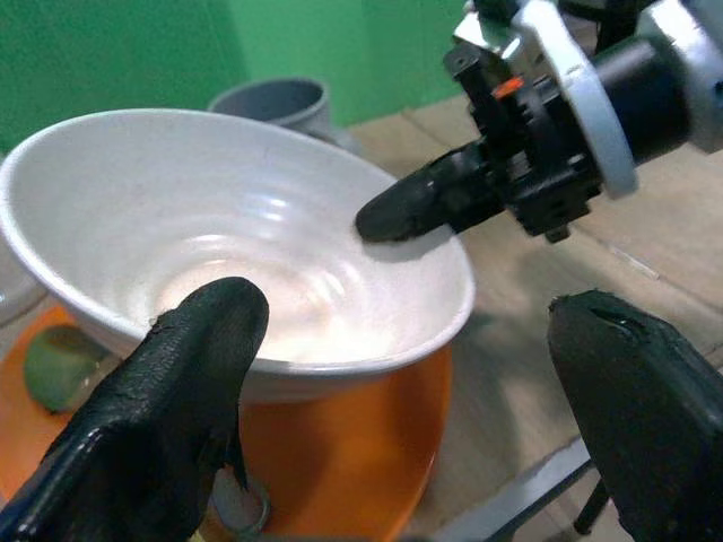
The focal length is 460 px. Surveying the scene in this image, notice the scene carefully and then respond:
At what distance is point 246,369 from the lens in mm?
92

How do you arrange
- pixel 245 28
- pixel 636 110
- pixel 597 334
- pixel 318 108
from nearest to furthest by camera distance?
pixel 597 334 < pixel 636 110 < pixel 318 108 < pixel 245 28

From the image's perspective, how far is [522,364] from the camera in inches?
8.99

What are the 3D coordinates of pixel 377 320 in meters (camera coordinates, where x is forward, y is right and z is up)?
(0.207, 0.006, -0.022)

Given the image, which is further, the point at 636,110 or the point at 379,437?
the point at 379,437

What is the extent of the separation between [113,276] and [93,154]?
0.047 metres

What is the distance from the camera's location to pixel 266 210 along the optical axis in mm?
237

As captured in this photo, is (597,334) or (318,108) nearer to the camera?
(597,334)

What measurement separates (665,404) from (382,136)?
1.308 feet

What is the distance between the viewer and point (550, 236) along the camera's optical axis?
0.190m

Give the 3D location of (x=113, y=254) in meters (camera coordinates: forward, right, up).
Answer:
(0.175, -0.096, 0.006)

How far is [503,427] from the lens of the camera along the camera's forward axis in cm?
20.6

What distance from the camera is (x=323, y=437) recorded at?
0.668 ft

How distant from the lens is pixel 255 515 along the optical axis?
17.5 centimetres

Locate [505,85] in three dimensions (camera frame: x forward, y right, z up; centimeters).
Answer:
(16.1, 4.9, 6.5)

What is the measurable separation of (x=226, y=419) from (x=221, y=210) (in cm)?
16.3

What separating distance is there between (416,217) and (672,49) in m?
0.105

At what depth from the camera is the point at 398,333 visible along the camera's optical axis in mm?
193

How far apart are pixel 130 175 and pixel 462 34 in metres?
0.154

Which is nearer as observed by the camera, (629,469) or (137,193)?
(629,469)

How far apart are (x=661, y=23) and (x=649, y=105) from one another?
0.023 m

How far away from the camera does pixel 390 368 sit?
0.123m

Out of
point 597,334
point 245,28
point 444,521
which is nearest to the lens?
point 597,334
